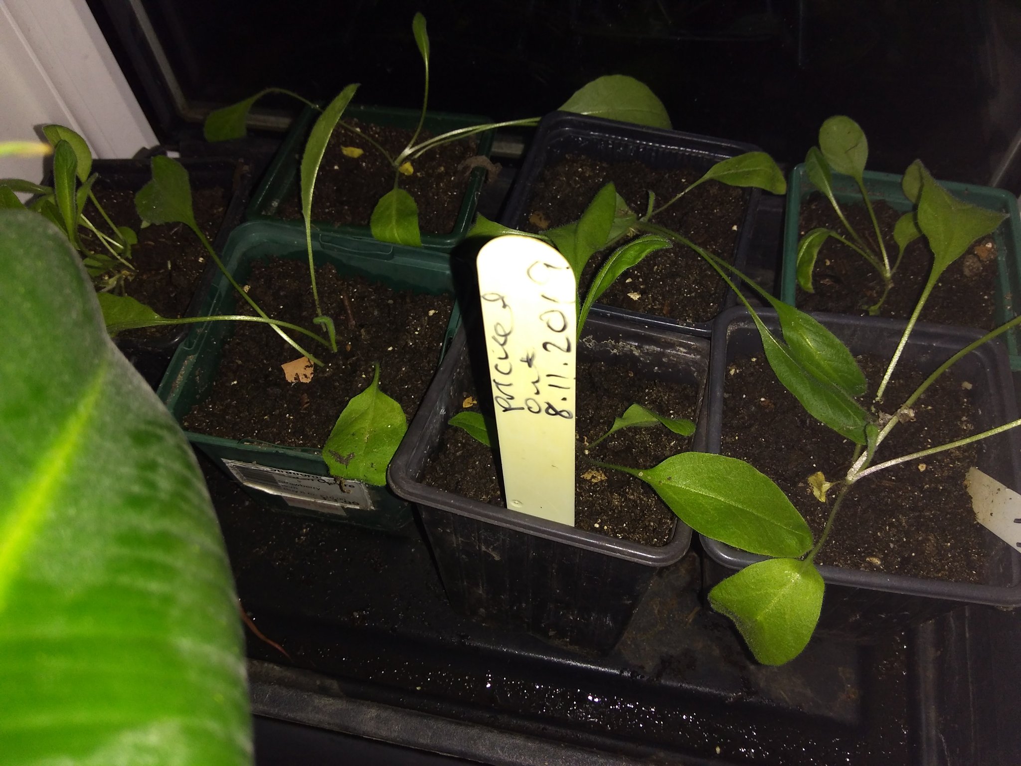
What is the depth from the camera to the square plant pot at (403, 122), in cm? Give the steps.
Opposite edges: (276, 153), (485, 185)
True size parallel to the image plane ≈ 9.0 cm
Apparent size = √((485 − 276)² + (185 − 153)²) = 211 px
Focal length ≈ 860 px
Distance = focal length × true size / apparent size = 860 × 9.0 / 211 = 36.7 cm
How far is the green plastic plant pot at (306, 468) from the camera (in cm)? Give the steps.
Opposite edges: (333, 231), (281, 510)
True size parallel to the image plane ≈ 10.7 cm
Apparent size = √((333 − 281)² + (510 − 231)²) = 284 px
Distance = focal length × true size / apparent size = 860 × 10.7 / 284 = 32.4 cm
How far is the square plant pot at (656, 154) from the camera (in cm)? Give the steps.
Opposite edges: (498, 221), (753, 145)
True size parallel to the image plane ≈ 10.8 cm
Apparent size = √((753 − 498)² + (221 − 145)²) = 266 px
Distance = focal length × true size / apparent size = 860 × 10.8 / 266 = 34.9 cm
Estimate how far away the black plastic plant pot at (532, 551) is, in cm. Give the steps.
Opposite edges: (591, 316), (589, 651)
True size parallel to the image plane ≈ 10.7 cm
Apparent size = √((591 − 589)² + (651 − 316)²) = 335 px
Distance = focal length × true size / apparent size = 860 × 10.7 / 335 = 27.5 cm
